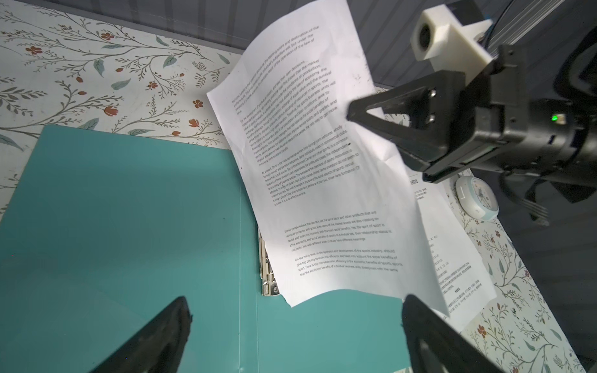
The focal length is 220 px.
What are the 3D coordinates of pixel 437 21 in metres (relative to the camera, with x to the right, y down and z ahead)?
(0.120, -0.134, 0.188)

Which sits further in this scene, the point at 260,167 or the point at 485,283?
the point at 485,283

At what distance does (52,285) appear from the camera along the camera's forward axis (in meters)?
0.208

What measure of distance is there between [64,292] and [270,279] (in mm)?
208

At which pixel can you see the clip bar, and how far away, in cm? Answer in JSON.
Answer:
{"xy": [266, 268], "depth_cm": 28.7}

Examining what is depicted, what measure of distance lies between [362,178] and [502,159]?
3.99 inches

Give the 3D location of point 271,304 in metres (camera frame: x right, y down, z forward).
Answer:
(-0.034, 0.140, 0.276)

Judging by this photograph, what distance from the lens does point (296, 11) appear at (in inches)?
8.31

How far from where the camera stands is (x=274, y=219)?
0.273 meters

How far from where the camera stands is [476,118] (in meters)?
0.135

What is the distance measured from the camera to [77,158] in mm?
259

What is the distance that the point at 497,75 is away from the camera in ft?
0.450

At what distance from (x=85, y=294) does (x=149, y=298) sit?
0.057m

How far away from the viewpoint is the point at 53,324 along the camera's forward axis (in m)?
0.197

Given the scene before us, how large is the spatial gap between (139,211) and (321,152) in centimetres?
23.1

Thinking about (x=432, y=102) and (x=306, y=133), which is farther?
(x=306, y=133)

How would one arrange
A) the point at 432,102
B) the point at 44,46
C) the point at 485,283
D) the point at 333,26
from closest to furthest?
the point at 432,102, the point at 333,26, the point at 44,46, the point at 485,283

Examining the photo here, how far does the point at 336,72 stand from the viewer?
7.81 inches
